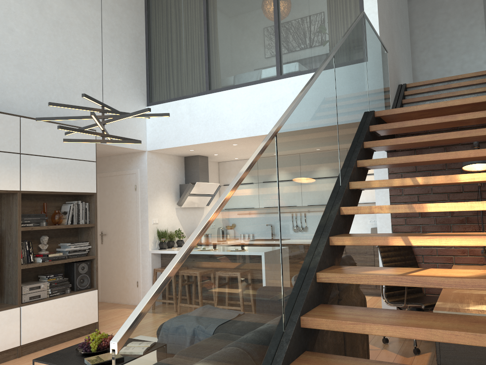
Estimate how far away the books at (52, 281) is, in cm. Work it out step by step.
Edges: (39, 280), (68, 279)
Actual size: about 33.6 cm
Size in the image = sqrt((68 - 39)^2 + (280 - 279)^2) = 29 px
Focal length: about 420 px
Distance from the camera = focal length * actual size / size in the image = 420 * 33.6 / 29 = 486.6 cm
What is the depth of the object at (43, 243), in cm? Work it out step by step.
Edges: (43, 235), (43, 254)
Actual size: about 21.3 cm
Size in the image = 254 - 235 = 19 px
Distance from the camera = focal length * actual size / size in the image = 420 * 21.3 / 19 = 470.8 cm
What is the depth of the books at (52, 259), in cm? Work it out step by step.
Edges: (34, 260), (66, 256)
Actual size: about 36.5 cm
Size in the image = sqrt((66 - 34)^2 + (260 - 256)^2) = 32 px
Distance from the camera = focal length * actual size / size in the image = 420 * 36.5 / 32 = 479.1 cm
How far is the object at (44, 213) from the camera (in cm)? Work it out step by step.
Edges: (44, 202), (45, 221)
Actual size: about 22.1 cm
Size in the image = sqrt((45 - 44)^2 + (221 - 202)^2) = 19 px
Distance from the camera = focal length * actual size / size in the image = 420 * 22.1 / 19 = 488.5 cm
